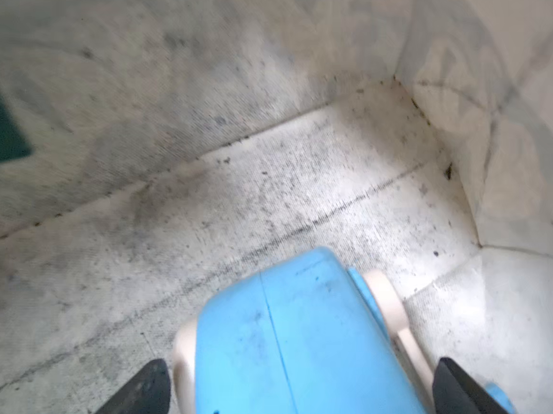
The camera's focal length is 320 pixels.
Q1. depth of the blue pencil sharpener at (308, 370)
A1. Approximately 93 millimeters

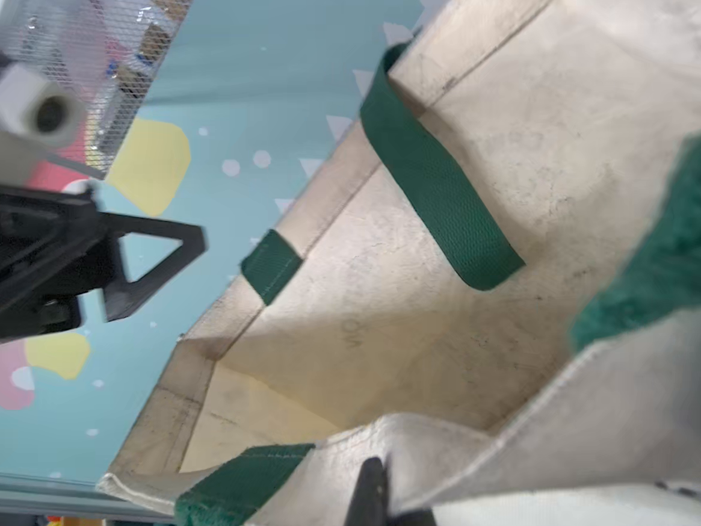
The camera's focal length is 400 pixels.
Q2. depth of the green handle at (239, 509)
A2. Approximately 126 millimeters

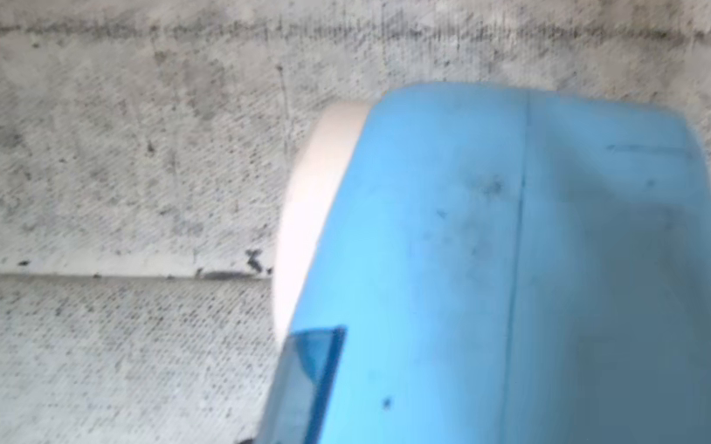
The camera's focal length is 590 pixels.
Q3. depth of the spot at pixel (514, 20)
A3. Approximately 154 millimeters

